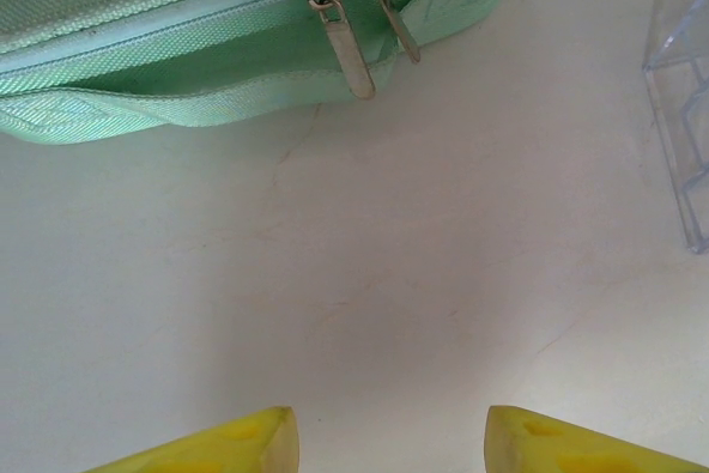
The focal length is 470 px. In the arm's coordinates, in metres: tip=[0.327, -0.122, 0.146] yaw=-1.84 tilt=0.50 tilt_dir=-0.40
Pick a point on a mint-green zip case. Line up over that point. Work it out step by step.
Mint-green zip case: pixel (180, 41)
Spot straight below the gripper: (371, 342)
Error right in the picture ≈ -0.062 m
Error up in the picture ≈ 0.105 m
Picture right, in the arm's axes = (cos(yaw), sin(yaw)) = (cos(-1.84), sin(-1.84)) = (-0.266, -0.964)
Picture up, in the arm's axes = (-sin(yaw), cos(yaw)) = (0.964, -0.266)
Move = error right * picture right + error up * picture up = -0.062 * (-0.266, -0.964) + 0.105 * (0.964, -0.266) = (0.118, 0.032) m
New position = tip + move = (0.327, -0.122) + (0.118, 0.032) = (0.445, -0.090) m
Distance to move = sqrt(0.118^2 + 0.032^2) = 0.122 m
Lined up already (within 0.02 m)? 0.122 >= 0.02, so no
